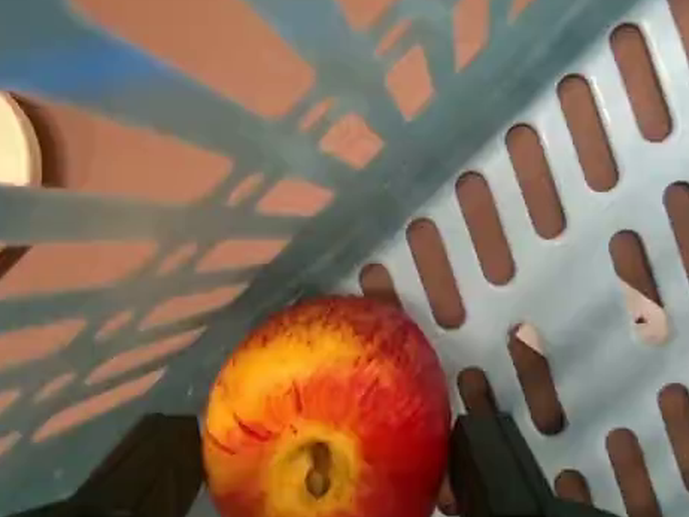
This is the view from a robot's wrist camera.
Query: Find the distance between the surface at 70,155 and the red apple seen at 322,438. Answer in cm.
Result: around 14.7 cm
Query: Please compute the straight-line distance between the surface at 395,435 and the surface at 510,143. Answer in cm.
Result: around 10.4 cm
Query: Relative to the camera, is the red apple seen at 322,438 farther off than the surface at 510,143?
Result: no
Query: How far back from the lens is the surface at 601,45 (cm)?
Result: around 17.3 cm
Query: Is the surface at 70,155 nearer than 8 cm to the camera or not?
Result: no
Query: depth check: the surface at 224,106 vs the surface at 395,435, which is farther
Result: the surface at 395,435
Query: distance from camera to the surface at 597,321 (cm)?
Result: around 18.2 cm
